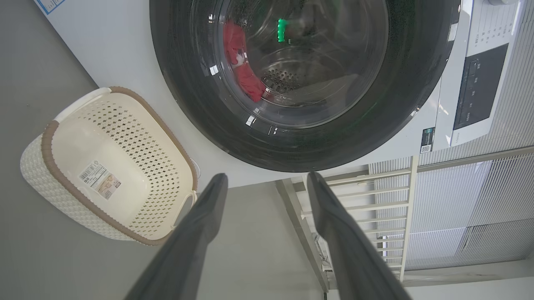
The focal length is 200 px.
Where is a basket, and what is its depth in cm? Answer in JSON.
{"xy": [106, 165], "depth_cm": 46.8}
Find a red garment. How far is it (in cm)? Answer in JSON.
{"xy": [253, 86], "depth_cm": 46.6}
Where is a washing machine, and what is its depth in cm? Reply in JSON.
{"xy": [293, 86], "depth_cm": 46.7}
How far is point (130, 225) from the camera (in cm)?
47.2
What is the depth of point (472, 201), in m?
1.78
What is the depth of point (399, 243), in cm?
207.3
